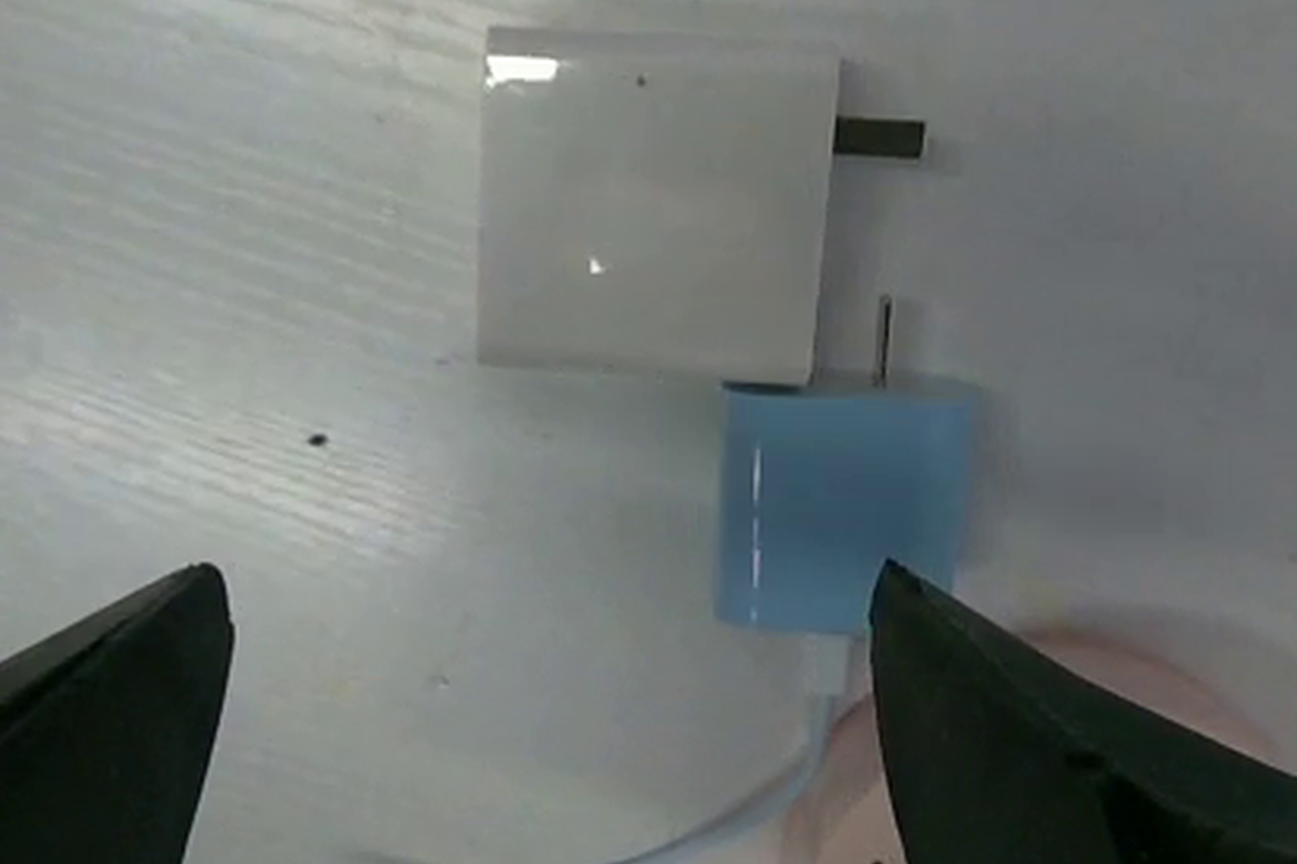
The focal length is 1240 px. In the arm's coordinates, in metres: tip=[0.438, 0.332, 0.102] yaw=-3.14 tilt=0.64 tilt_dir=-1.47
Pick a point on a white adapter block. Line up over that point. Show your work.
White adapter block: pixel (648, 164)
Going straight down, the gripper lands at: (600, 429)
Offset right in the picture ≈ 0.009 m
Offset up in the picture ≈ 0.049 m
Picture right, in the arm's axes = (cos(yaw), sin(yaw)) = (cos(-3.14), sin(-3.14)) = (-1.000, -0.002)
Picture up, in the arm's axes = (-sin(yaw), cos(yaw)) = (0.002, -1.000)
Move = offset right × picture right + offset up × picture up = 0.009 × (-1.000, -0.002) + 0.049 × (0.002, -1.000) = (-0.009, -0.049) m
Goal = tip + move = (0.438, 0.332) + (-0.009, -0.049) = (0.429, 0.283) m
Distance to move = √((-0.009)² + (-0.049)²) = 0.050 m
Lined up to begin with (within 0.02 m)? 0.050 ≥ 0.02, so no
